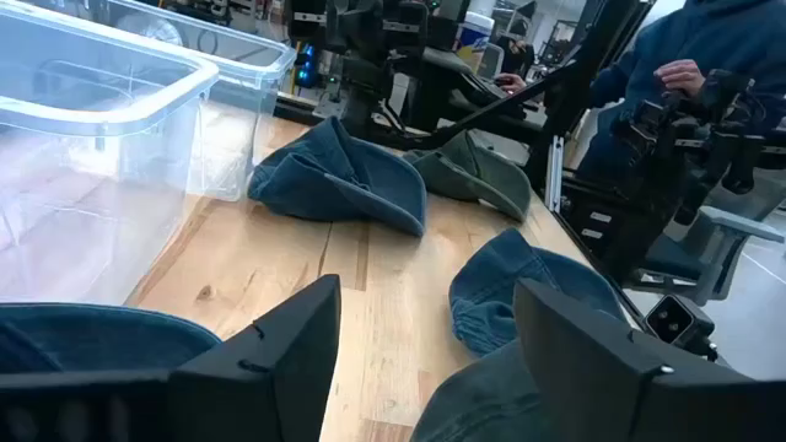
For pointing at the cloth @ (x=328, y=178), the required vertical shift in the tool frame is down.
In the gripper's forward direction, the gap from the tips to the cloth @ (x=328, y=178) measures 0.308 m.
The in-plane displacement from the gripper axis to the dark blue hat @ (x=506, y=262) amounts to 0.095 m to the right and 0.110 m down.
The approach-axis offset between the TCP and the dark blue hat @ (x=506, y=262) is 0.252 m.
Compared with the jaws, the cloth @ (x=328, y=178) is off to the left.
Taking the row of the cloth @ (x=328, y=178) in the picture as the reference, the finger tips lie below it.
